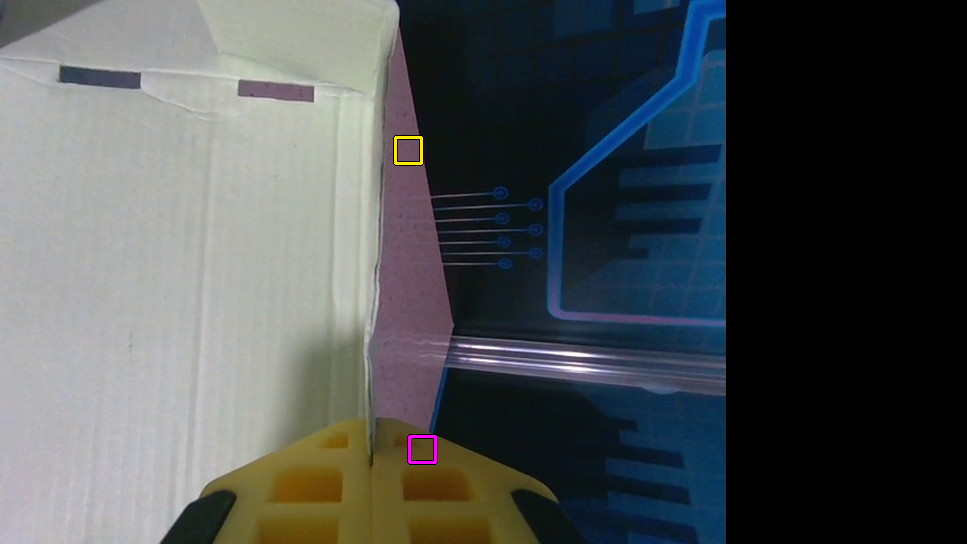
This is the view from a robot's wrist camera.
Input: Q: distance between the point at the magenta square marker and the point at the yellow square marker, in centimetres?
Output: about 43.3 centimetres
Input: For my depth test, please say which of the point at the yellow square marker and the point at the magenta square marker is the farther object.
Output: the point at the yellow square marker
